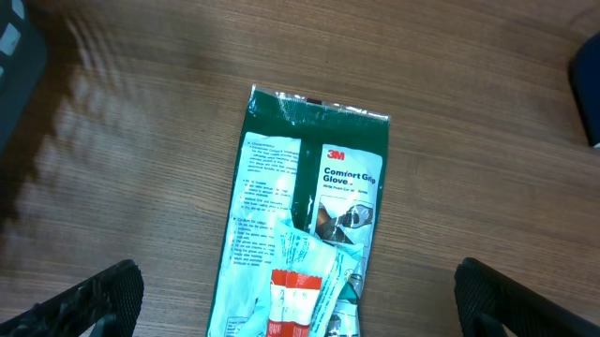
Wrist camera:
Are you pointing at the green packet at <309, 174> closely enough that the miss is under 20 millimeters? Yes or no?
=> No
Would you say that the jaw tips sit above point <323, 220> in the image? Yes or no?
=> No
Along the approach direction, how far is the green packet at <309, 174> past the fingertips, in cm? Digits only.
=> 17.1
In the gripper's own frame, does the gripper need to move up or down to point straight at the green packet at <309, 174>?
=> down
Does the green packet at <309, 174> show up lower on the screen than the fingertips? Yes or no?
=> No
